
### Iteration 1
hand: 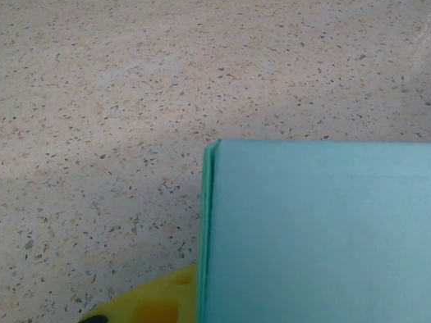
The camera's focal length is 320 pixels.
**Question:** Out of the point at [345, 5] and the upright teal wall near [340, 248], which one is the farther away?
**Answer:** the point at [345, 5]


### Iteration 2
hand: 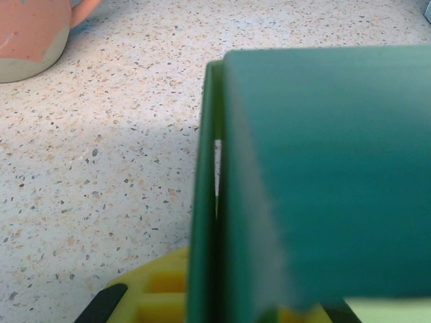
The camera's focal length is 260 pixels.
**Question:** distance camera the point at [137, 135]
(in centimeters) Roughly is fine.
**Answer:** 16 centimetres

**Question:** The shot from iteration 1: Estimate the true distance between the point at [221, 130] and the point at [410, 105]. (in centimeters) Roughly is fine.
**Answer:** 13 centimetres

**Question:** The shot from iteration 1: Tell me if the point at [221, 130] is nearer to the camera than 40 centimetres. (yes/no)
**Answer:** yes

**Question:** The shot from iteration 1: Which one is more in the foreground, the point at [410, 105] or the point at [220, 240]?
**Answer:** the point at [220, 240]

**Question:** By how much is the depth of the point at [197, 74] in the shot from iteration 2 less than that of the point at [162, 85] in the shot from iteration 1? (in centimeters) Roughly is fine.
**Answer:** 4 centimetres

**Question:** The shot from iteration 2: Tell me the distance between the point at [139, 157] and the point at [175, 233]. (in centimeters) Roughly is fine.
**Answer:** 5 centimetres

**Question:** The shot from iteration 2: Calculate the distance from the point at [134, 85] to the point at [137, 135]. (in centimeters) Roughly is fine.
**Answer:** 5 centimetres

